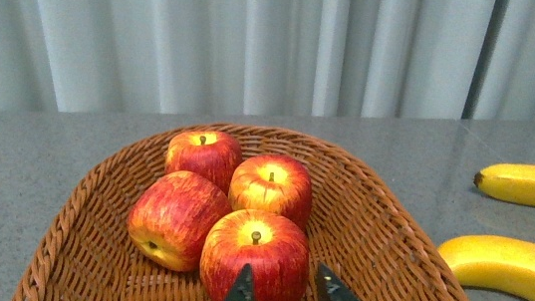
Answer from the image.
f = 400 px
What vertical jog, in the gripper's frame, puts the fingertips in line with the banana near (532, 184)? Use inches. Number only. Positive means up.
-5.1
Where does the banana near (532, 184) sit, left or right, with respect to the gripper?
right
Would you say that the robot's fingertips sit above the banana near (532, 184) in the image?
No
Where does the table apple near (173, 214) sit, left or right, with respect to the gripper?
left
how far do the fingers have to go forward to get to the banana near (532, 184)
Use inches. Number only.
10.3
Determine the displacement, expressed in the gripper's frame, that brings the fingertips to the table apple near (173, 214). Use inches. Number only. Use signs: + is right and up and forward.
-2.1, -3.3, 5.6
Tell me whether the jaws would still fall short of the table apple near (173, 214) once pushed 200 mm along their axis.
No
